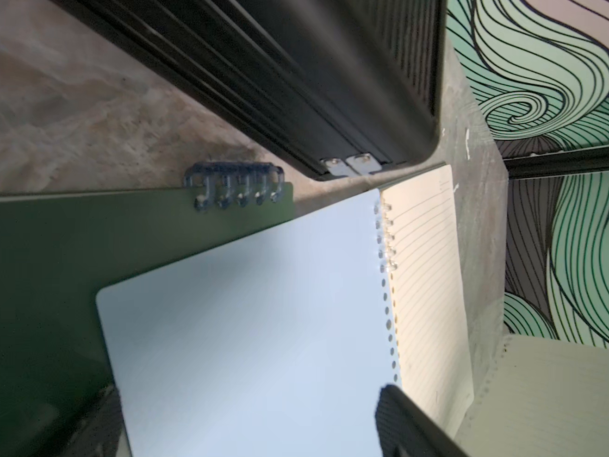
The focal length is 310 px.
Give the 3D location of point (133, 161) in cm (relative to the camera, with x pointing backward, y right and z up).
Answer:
(-9.4, -5.7, 2.1)

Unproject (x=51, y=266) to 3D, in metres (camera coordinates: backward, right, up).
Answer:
(-0.073, -0.069, -0.010)

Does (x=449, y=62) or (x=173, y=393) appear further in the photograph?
(x=449, y=62)

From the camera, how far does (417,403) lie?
0.934 ft

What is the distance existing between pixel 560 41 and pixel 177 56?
523 millimetres

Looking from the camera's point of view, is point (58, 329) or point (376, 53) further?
point (376, 53)

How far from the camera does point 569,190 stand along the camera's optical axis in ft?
2.11

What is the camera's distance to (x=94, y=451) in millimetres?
73

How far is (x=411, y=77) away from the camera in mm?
114

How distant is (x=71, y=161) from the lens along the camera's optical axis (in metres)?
0.08

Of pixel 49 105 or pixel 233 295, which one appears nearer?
pixel 49 105

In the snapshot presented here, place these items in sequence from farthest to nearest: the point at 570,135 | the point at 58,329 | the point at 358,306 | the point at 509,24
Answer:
the point at 570,135
the point at 509,24
the point at 358,306
the point at 58,329

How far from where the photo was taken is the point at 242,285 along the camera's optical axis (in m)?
0.13

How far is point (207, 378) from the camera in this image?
113 millimetres

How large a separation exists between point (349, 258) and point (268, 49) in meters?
0.13

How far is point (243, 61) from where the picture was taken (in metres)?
0.09

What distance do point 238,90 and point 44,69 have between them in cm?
5.6

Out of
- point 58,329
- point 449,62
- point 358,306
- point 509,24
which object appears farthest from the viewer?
point 509,24

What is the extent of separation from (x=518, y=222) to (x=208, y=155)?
0.70 m

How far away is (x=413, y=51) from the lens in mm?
117

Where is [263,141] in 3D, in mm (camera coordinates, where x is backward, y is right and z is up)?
(-130, -19, 34)

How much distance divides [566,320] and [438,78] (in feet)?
2.08

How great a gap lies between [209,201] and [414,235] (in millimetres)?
208
